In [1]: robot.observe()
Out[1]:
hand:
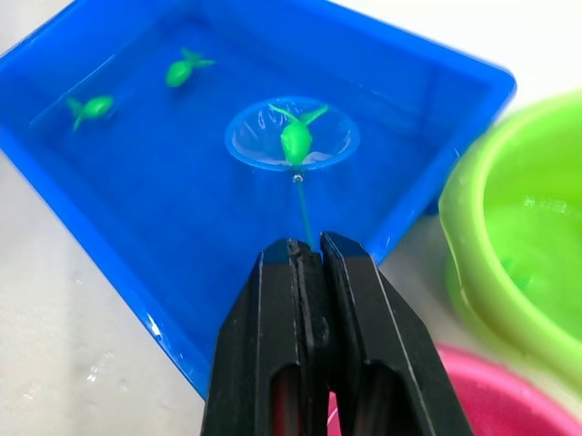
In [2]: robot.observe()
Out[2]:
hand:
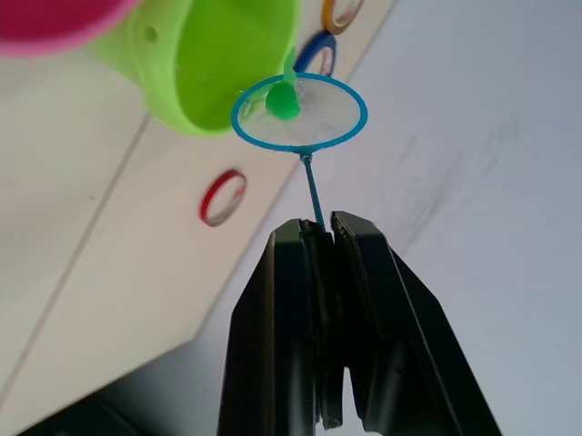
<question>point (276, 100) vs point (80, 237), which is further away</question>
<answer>point (80, 237)</answer>
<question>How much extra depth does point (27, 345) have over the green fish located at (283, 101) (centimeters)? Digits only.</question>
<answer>16.0</answer>
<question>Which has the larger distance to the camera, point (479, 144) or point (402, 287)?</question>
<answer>point (479, 144)</answer>
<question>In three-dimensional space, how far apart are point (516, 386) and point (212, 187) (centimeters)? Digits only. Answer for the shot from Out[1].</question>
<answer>19.2</answer>
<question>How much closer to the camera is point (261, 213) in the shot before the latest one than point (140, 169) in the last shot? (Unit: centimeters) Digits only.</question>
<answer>12.5</answer>
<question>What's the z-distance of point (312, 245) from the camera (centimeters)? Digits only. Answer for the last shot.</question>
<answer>7.9</answer>
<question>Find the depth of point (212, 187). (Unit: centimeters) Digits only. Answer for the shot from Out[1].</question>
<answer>23.8</answer>
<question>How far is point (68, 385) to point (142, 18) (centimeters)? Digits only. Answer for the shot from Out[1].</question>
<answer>28.4</answer>
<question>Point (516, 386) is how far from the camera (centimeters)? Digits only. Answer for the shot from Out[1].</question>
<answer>13.2</answer>
